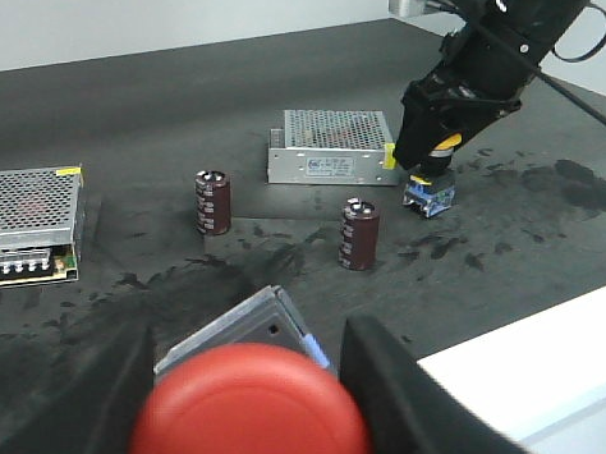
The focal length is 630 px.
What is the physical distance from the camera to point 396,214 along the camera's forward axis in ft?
1.951

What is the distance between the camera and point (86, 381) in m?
0.089

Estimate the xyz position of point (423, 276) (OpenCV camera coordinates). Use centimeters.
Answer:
(9.5, 3.9, 51.5)

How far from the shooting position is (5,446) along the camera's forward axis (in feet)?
0.238

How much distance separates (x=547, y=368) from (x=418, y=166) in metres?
0.219

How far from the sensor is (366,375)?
99 mm

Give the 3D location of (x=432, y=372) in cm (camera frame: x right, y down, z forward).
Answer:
(7.9, 8.9, 40.0)

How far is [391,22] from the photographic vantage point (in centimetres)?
116.3

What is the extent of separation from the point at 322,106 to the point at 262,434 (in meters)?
0.749

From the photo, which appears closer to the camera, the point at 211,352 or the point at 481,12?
the point at 211,352

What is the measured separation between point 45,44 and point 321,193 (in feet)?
1.759

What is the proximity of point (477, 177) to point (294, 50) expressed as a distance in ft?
1.500

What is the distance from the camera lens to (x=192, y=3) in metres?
0.977

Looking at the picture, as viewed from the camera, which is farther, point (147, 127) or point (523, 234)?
point (147, 127)

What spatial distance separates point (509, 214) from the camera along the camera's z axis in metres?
0.604

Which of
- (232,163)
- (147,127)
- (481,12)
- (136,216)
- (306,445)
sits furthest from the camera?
(147,127)

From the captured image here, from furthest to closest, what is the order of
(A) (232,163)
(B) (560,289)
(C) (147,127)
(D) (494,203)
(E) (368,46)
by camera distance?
(E) (368,46)
(C) (147,127)
(A) (232,163)
(D) (494,203)
(B) (560,289)

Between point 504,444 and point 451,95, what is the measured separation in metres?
0.438

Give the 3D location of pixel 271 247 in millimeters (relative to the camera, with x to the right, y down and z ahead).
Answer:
(-27, 17, 538)

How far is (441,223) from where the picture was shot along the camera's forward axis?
58.5 centimetres

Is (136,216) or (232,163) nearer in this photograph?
(136,216)

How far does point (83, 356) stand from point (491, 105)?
35.3 cm

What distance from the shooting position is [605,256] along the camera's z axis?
1.816ft
